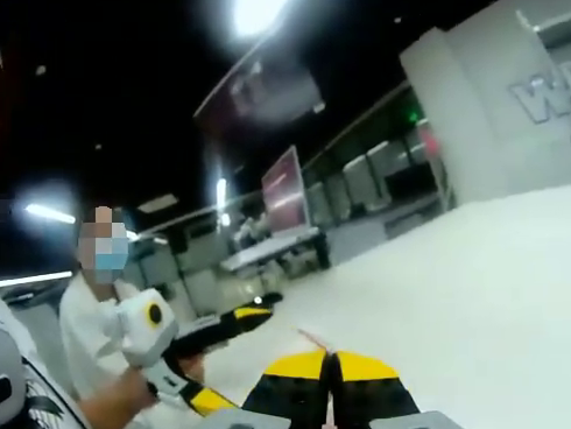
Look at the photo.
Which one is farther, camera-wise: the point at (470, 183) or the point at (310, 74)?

the point at (470, 183)

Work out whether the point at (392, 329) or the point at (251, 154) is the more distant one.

the point at (251, 154)

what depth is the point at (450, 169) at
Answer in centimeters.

roughly 232.5 cm

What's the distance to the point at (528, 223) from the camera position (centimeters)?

roughly 36.7 cm

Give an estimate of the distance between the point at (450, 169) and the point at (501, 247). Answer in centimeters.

roughly 252.9 cm

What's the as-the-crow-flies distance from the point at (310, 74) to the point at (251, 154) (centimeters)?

roughly 33.2 cm

